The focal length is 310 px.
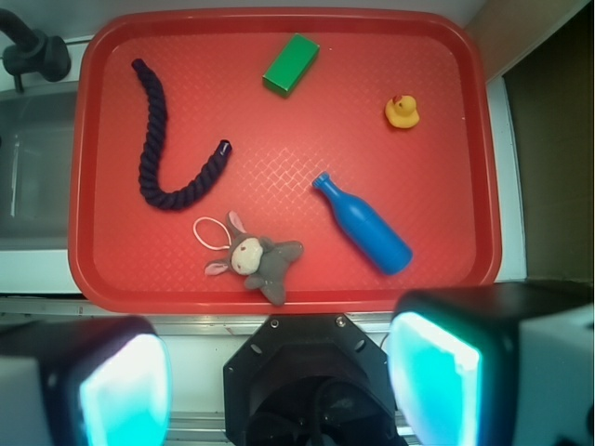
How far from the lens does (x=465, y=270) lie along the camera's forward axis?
288mm

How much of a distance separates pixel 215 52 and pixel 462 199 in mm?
287

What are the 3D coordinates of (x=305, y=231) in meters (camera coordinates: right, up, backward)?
(0.021, -0.004, -0.288)

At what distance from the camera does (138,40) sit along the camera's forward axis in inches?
11.98

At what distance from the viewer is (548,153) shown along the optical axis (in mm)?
265

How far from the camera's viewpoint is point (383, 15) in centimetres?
29.7

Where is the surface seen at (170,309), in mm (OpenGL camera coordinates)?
(-99, -73, -268)

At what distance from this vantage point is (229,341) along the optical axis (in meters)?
0.280

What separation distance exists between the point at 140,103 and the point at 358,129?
0.711 feet

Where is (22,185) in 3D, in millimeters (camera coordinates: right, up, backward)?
(-275, 44, -303)

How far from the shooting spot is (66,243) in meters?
0.292

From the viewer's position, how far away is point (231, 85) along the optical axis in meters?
0.301

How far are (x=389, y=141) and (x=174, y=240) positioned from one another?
0.745 feet

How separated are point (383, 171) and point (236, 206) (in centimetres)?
14.5

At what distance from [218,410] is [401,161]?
29.4 cm

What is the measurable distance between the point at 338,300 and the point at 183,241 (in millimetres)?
152

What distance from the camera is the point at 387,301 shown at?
0.893 ft

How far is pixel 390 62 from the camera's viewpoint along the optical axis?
0.306 m
